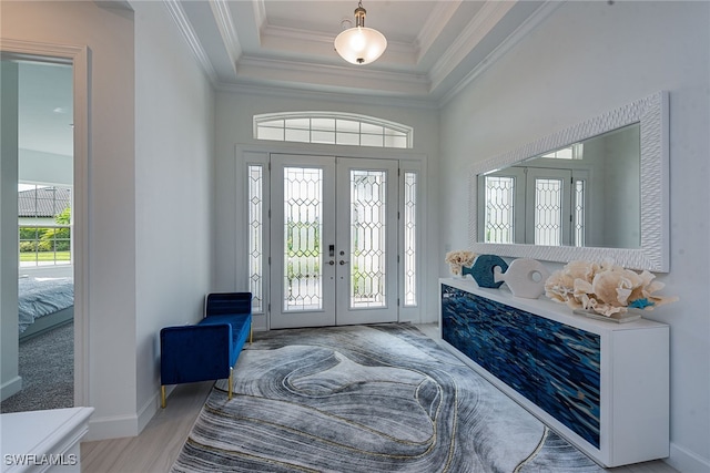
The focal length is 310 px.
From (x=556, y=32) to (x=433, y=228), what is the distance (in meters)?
2.49

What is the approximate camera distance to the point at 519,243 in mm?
2842

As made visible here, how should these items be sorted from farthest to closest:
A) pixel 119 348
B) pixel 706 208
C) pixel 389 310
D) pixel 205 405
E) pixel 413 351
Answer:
1. pixel 389 310
2. pixel 413 351
3. pixel 205 405
4. pixel 119 348
5. pixel 706 208

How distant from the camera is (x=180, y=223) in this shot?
269cm

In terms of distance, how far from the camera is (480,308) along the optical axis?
271 centimetres

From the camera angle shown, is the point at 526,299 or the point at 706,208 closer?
the point at 706,208

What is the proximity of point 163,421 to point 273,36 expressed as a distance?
12.2ft

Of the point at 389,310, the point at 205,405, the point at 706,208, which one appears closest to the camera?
the point at 706,208

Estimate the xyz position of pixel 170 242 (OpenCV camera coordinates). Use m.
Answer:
(-1.49, 0.04, 2.48)

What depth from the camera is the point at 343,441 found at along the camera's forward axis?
1.88m

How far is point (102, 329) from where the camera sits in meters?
1.91

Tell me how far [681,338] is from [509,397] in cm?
114

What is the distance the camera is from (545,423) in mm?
2053

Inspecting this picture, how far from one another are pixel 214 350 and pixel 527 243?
273 cm

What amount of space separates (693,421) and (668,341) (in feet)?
1.32

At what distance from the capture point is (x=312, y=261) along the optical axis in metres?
4.10

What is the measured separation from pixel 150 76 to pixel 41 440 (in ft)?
7.52

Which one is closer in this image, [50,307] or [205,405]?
[205,405]

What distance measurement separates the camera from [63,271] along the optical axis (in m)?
6.14

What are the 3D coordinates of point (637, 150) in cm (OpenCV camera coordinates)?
(172, -53, 188)

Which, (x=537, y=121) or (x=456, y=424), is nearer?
(x=456, y=424)

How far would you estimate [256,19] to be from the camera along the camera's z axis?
2.98m

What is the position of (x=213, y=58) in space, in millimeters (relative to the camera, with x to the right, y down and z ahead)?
(-1489, -1880, 3244)
